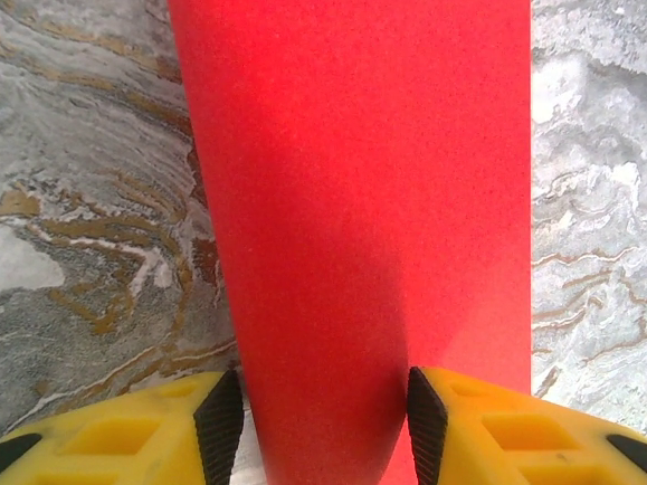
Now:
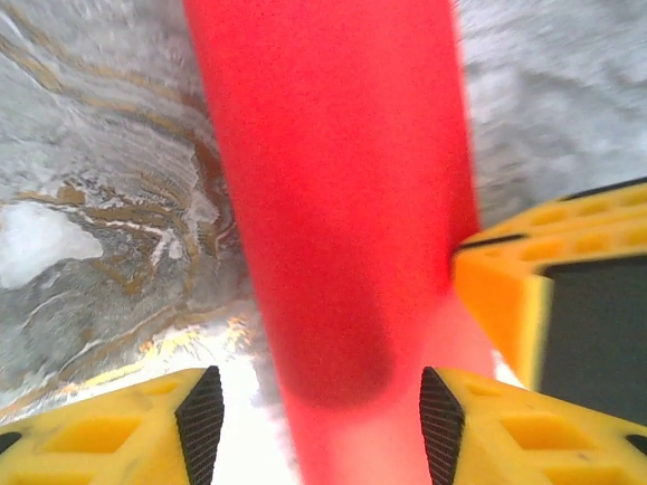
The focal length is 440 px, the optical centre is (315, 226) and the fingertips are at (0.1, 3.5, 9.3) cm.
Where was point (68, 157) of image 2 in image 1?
[16, 149]
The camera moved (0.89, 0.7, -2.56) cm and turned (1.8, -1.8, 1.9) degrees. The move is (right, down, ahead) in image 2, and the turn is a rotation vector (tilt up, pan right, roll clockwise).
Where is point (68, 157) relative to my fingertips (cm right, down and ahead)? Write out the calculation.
In image 1: (16, 149)
Lens distortion: small
Without the rotation = (16, 149) rotated by (-1.8, 1.8, -1.9) degrees = (35, 174)
Disparity in x = 35 - 68 = -33 px
Pixels from centre = 35 - 315 = -280 px
Depth = (focal length × move right - pixels from centre × move ahead) / disparity = (440 × 0.89 - (-280) × (-2.56)) / (-33) = (391.6 - 716.8) / (-33) = -325.2 / (-33) = 9.9 cm
Right of the camera = (x - centre x) × depth / focal length = (68 - 315) × 9.9 / 440 = -5.6 cm
Down from the camera = (y - centre y) × depth / focal length = (157 - 226) × 9.9 / 440 = -1.6 cm
Offset = (right, down, depth) - fingertips = (-5.6, -1.6, 9.9) - (0.1, 3.5, 9.3) = (-5.7, -5.1, 0.6) cm
Between the fingers? no
